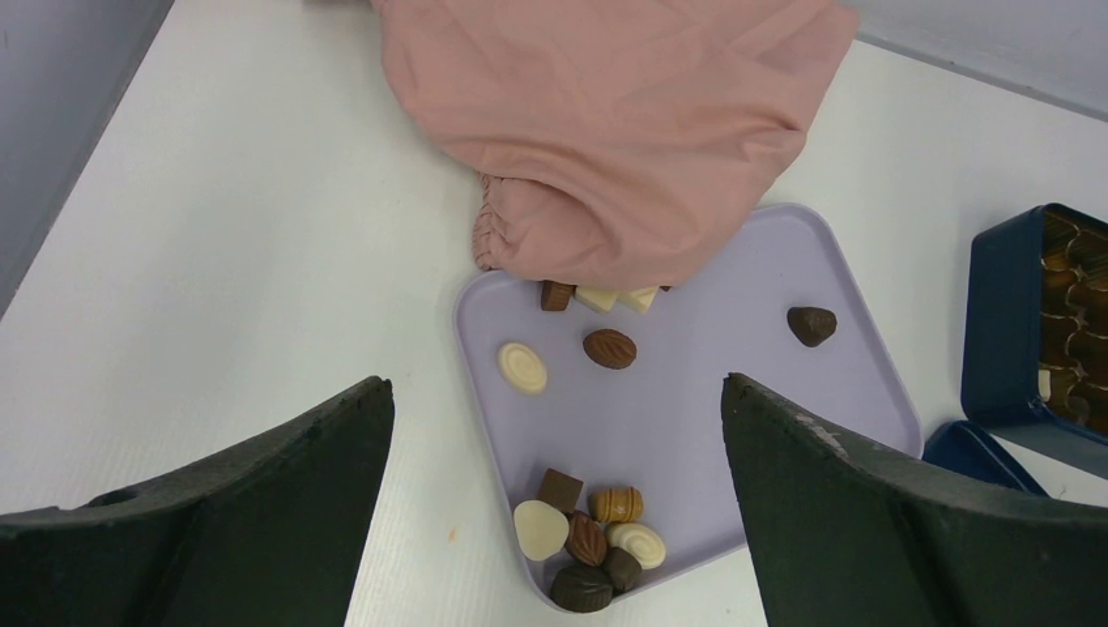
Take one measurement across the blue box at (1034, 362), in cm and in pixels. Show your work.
Actual span ≈ 18.8 cm
Opposite edges: (1034, 208), (1034, 450)
Apparent span = 450 - 208 = 242 px
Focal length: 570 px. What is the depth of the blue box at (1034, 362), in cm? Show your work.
Distance = focal length × actual span / apparent span = 570 × 18.8 / 242 = 44.3 cm
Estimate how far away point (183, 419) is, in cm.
32.7
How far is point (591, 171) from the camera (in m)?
0.357
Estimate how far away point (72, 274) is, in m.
0.339
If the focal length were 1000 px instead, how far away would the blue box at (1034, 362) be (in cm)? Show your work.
Distance = focal length × actual span / apparent span = 1000 × 18.8 / 242 = 77.7 cm
